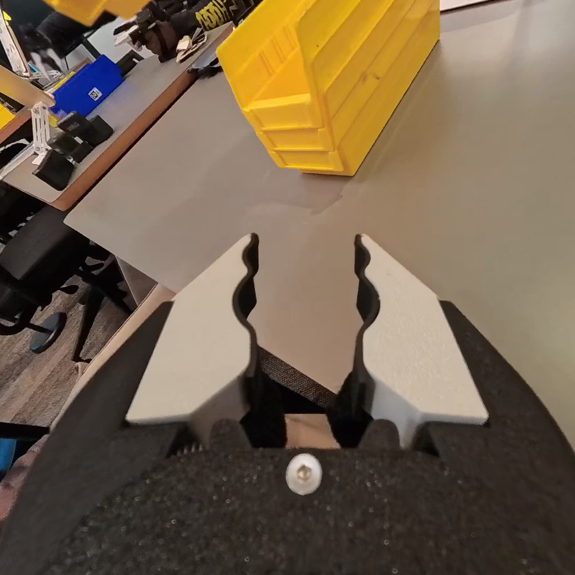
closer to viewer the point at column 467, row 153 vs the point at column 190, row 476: The point at column 190, row 476.
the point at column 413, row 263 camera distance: 239 millimeters.
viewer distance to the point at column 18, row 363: 1883 millimeters.
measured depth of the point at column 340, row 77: 247 millimeters.
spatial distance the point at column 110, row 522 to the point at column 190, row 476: 12 millimeters.
